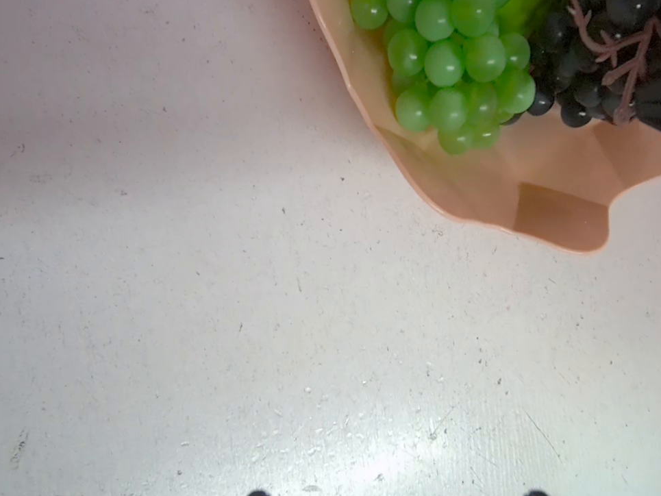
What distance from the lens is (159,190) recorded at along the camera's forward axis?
0.736 ft

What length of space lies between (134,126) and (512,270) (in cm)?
22.4

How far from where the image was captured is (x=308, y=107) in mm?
246

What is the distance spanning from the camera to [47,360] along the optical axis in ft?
0.69

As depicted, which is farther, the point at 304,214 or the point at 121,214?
the point at 304,214

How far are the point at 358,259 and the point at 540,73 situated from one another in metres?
0.13

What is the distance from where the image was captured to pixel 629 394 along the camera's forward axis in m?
0.32

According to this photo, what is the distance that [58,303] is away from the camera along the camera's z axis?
0.698ft

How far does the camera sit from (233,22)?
0.23 metres

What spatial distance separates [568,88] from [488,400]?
0.18 metres

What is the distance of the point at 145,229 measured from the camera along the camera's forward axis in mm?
223

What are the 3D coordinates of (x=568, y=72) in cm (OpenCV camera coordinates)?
(11.2, -7.7, 20.3)

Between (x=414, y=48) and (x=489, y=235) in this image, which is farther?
(x=489, y=235)

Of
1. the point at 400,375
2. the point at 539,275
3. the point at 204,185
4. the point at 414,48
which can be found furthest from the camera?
the point at 539,275

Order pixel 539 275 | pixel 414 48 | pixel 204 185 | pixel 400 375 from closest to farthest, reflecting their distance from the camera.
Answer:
pixel 414 48 < pixel 204 185 < pixel 400 375 < pixel 539 275

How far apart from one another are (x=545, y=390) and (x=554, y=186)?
136 millimetres

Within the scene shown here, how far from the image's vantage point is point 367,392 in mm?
255

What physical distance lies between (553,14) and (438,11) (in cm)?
6.5

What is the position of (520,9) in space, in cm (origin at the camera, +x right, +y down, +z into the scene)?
(9.0, -10.5, 20.8)

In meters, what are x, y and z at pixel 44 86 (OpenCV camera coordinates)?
(-0.116, -0.062, 0.212)

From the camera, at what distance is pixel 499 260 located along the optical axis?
283 millimetres

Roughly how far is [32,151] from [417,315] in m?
0.20

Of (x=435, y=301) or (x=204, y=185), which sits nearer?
(x=204, y=185)
